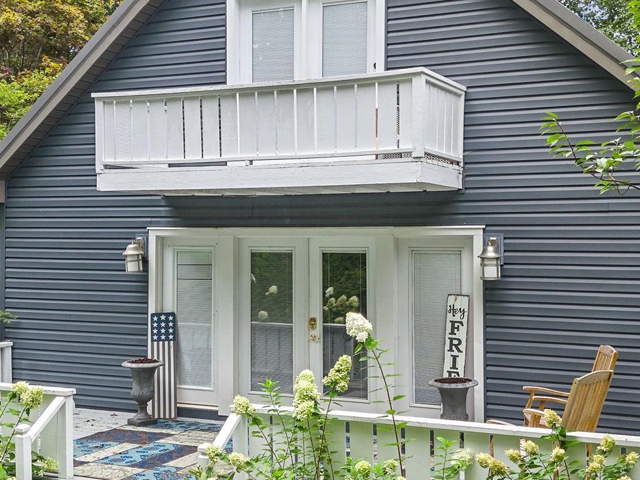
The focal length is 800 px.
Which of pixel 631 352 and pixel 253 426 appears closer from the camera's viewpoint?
pixel 253 426

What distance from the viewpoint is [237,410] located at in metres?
5.08

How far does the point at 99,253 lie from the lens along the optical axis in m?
9.49

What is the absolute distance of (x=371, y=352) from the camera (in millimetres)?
7991

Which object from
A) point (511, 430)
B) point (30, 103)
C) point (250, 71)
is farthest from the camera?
point (30, 103)

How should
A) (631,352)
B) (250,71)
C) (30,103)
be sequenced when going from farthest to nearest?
(30,103) → (250,71) → (631,352)

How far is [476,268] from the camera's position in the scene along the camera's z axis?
7753 millimetres

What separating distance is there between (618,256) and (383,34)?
10.3ft

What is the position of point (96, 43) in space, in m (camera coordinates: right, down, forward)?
(-2.54, -2.23, 9.10)

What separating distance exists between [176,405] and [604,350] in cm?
467

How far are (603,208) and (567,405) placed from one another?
217cm

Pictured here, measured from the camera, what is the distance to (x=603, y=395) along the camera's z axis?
20.2 feet

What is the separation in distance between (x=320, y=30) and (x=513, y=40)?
2.08 metres

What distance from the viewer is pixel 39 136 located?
378 inches

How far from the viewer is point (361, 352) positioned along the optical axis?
479 cm

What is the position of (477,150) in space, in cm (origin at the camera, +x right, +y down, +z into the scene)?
(152, -86, 772)

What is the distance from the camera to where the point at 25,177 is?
979 cm

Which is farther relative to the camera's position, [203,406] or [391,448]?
[203,406]

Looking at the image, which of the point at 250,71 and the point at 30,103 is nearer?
the point at 250,71

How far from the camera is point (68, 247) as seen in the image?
9664 millimetres

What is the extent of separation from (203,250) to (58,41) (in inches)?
353

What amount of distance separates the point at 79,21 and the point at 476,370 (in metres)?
12.0

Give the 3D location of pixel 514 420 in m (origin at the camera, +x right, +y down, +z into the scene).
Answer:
(1.83, 1.70, 7.59)
